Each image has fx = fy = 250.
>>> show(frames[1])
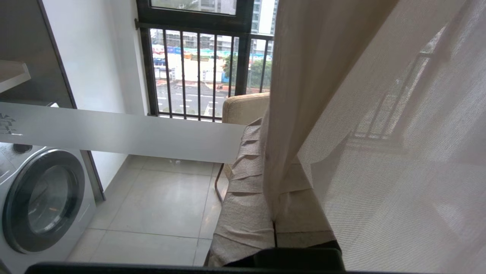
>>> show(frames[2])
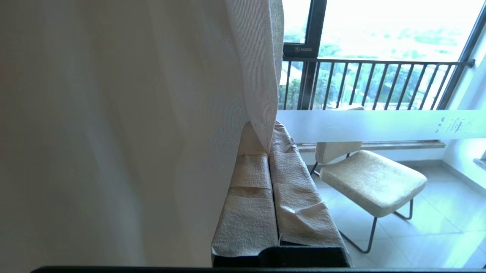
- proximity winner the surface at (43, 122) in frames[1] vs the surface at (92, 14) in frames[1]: surface at (43, 122) in frames[1]
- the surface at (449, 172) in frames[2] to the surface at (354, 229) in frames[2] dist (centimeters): 136
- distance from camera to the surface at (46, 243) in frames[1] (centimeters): 117
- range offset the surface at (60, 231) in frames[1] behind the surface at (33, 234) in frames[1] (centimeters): 17
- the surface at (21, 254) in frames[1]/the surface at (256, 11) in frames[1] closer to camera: surface at (21, 254) in frames[1]
